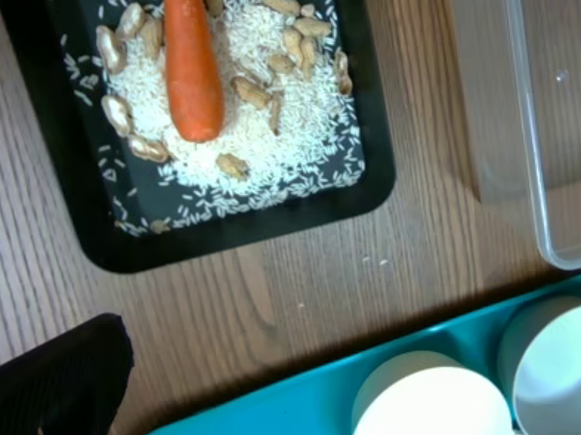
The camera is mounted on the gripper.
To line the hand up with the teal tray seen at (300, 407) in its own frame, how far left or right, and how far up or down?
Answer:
The in-plane displacement from the gripper axis to the teal tray seen at (300, 407) amounts to 4.3 cm left and 23.9 cm down.
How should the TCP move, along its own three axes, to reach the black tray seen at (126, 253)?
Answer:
Go 14.3 cm left, 10.3 cm down and 17.0 cm forward.
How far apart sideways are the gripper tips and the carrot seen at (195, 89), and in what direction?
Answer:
9.2 cm left, more or less.
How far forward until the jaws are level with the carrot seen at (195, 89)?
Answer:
Looks like 19.2 cm.
